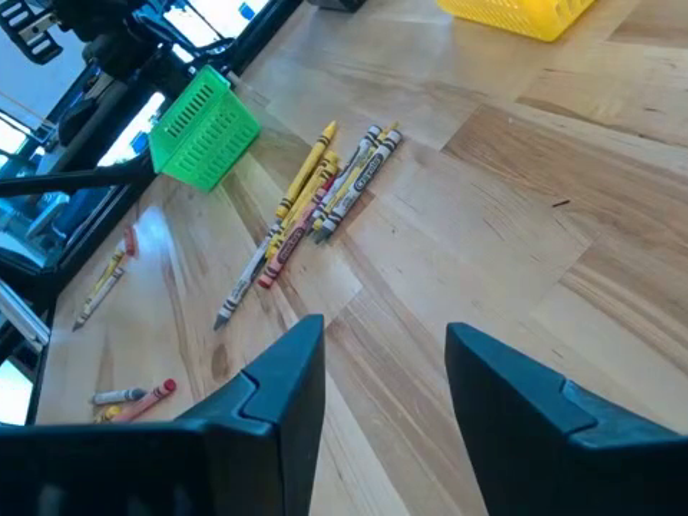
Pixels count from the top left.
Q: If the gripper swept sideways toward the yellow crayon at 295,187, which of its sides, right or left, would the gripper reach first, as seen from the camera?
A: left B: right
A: B: right
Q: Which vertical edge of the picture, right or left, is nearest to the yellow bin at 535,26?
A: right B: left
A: A: right
